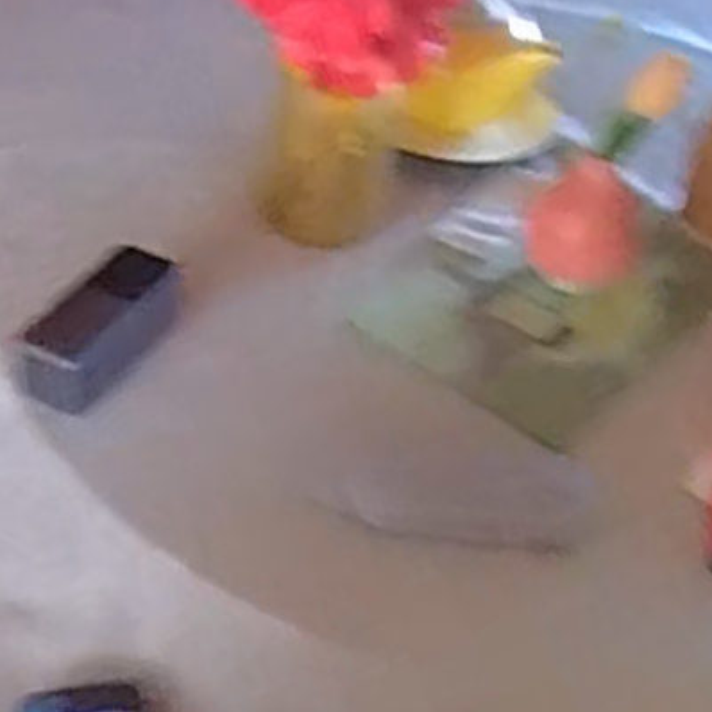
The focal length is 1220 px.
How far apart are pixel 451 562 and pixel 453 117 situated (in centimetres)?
48.4

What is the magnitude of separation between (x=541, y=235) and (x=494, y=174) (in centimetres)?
13.9

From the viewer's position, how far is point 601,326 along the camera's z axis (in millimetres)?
940

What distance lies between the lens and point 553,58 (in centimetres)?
106.3

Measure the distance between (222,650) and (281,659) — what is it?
0.035 m

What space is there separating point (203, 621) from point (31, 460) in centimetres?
16.5

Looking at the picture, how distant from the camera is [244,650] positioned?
2.322 ft

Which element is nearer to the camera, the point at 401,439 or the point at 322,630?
the point at 322,630

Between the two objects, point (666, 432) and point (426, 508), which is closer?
point (426, 508)

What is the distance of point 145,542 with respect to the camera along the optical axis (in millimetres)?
744

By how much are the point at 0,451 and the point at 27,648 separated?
0.478 ft

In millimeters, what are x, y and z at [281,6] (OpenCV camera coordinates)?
(-50, -236, 825)

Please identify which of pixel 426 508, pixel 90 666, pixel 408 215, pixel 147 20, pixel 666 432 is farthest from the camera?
pixel 147 20

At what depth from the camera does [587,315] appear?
946 mm

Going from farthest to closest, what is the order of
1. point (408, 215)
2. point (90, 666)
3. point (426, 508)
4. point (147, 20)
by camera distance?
point (147, 20)
point (408, 215)
point (426, 508)
point (90, 666)

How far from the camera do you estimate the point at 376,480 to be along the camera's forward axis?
777mm

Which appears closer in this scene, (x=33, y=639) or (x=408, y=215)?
(x=33, y=639)

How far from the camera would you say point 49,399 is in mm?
812

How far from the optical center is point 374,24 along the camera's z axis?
84.0 centimetres

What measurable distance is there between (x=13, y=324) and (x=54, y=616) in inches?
9.31

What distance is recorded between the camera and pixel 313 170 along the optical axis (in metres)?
0.944

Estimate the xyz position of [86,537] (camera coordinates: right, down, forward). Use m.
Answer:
(-0.165, 0.111, 0.747)

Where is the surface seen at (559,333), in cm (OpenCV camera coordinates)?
(15.3, -1.7, 92.9)
